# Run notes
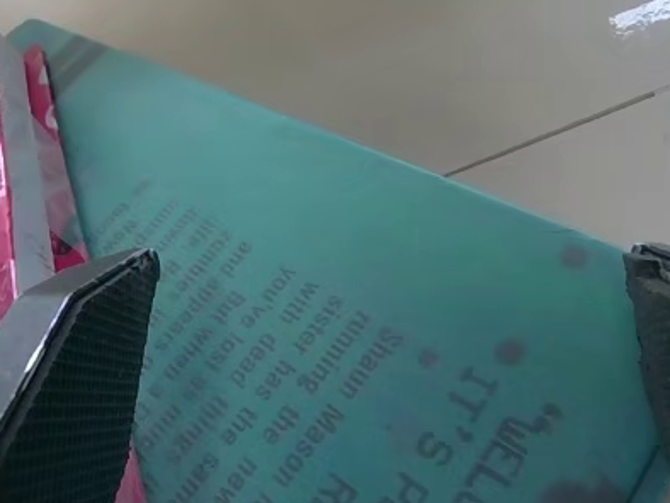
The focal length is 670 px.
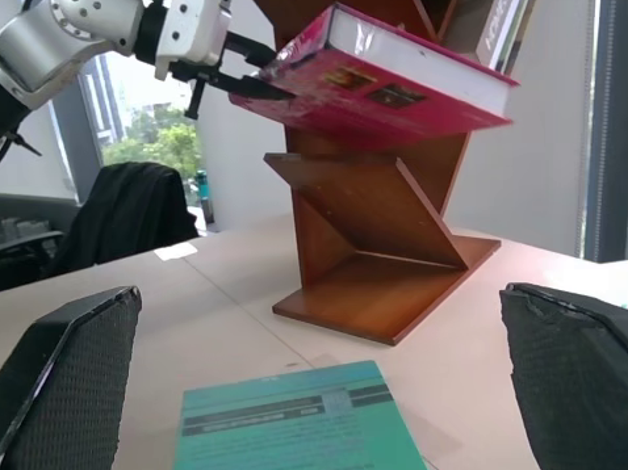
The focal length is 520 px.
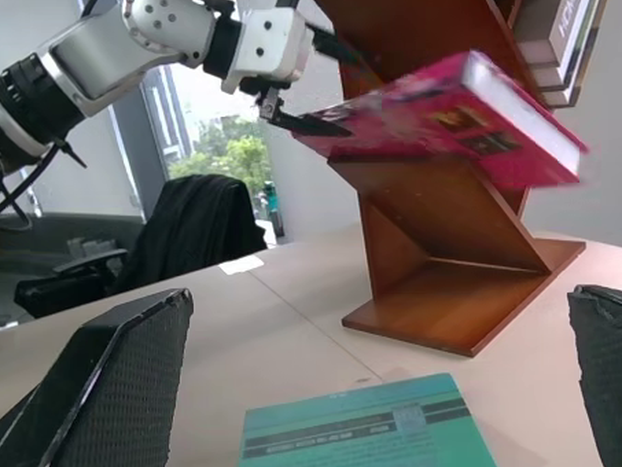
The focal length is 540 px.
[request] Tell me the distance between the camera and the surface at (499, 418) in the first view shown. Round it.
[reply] roughly 4 in
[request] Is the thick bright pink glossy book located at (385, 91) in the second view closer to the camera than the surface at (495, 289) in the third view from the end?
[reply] no
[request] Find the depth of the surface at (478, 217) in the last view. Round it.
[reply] roughly 20 in
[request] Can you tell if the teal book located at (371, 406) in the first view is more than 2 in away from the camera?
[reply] yes
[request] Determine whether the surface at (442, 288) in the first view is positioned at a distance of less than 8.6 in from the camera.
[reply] yes
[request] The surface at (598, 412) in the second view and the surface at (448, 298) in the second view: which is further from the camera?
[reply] the surface at (448, 298) in the second view
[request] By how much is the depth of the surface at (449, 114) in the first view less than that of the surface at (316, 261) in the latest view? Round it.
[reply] 26 in
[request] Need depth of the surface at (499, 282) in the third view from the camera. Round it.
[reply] roughly 23 in
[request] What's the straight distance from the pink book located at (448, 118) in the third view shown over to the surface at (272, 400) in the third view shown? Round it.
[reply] roughly 11 in
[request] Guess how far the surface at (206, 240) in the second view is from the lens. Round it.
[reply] roughly 35 in
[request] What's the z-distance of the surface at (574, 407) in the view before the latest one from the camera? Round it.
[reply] roughly 3 in
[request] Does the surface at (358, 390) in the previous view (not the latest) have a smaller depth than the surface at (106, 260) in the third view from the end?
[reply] no
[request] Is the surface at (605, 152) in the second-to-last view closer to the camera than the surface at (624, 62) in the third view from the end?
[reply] no
